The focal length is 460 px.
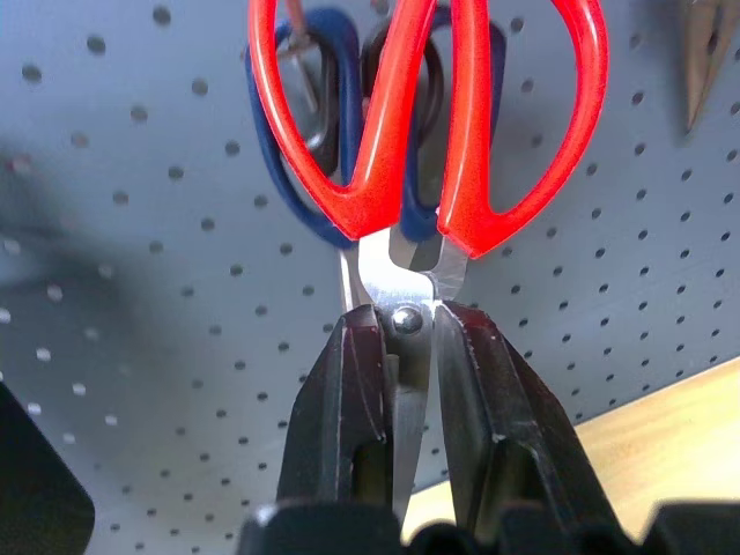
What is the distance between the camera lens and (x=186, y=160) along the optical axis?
175 mm

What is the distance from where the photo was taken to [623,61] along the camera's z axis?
0.19 meters

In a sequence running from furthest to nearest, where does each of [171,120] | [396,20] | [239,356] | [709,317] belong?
1. [709,317]
2. [239,356]
3. [171,120]
4. [396,20]

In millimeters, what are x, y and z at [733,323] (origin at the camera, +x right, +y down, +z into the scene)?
(229, 27, 283)

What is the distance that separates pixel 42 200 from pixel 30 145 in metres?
0.02

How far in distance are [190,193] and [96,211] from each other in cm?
3.7

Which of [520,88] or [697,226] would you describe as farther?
[697,226]

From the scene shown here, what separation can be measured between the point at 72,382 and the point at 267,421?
99mm

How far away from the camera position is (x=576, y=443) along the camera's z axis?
66 millimetres

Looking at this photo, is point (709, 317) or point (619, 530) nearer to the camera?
point (619, 530)

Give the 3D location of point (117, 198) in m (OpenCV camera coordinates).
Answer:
(-0.100, -0.033, 0.178)

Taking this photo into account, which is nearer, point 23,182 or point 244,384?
point 23,182

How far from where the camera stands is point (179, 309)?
20.8 centimetres

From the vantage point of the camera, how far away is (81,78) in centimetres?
15.6

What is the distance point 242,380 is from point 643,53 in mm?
237

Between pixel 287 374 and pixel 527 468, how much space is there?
0.19 m

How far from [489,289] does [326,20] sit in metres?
0.15

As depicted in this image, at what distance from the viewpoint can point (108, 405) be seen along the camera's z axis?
0.23 meters

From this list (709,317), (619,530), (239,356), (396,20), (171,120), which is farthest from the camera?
(709,317)

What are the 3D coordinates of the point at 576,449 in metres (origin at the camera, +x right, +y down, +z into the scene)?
(0.030, 0.024, 0.065)

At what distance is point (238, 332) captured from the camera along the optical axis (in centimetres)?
21.9

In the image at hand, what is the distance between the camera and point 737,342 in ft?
0.96

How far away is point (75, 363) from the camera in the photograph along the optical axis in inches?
8.39
